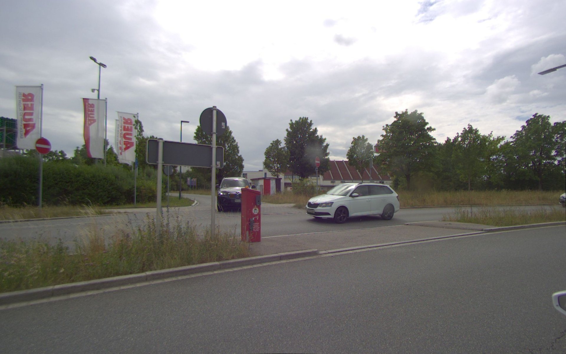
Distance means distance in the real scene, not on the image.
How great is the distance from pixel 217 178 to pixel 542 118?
1858 inches

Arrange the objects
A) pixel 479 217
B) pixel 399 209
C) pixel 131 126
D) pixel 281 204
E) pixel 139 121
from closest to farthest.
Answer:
pixel 479 217
pixel 399 209
pixel 281 204
pixel 139 121
pixel 131 126

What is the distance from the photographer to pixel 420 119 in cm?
4157

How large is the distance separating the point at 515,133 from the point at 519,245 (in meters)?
40.6

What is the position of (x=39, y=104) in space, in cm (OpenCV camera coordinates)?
(-1575, -462, 1863)

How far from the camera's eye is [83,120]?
2066 centimetres

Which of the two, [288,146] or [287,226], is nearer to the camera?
[287,226]

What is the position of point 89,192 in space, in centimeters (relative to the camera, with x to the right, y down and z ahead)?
(-1116, 71, 1652)

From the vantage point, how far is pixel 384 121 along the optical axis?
41.8 meters

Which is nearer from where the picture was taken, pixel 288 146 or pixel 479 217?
pixel 479 217

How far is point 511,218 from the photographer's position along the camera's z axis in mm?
10144

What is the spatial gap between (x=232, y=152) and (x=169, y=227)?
4769 centimetres

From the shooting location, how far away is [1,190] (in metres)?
14.5

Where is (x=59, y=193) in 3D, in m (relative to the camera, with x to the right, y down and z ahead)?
(-12.73, 0.77, 16.36)

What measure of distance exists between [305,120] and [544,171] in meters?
32.7

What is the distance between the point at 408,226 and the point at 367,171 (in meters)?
8.71

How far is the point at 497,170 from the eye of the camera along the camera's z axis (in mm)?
38602

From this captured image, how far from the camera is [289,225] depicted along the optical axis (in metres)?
9.61

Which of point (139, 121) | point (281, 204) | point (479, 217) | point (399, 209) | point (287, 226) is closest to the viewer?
point (287, 226)

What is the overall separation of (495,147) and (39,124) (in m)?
48.8

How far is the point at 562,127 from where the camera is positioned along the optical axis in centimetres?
3521

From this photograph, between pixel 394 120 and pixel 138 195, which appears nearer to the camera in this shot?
pixel 138 195

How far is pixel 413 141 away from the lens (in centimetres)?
3900
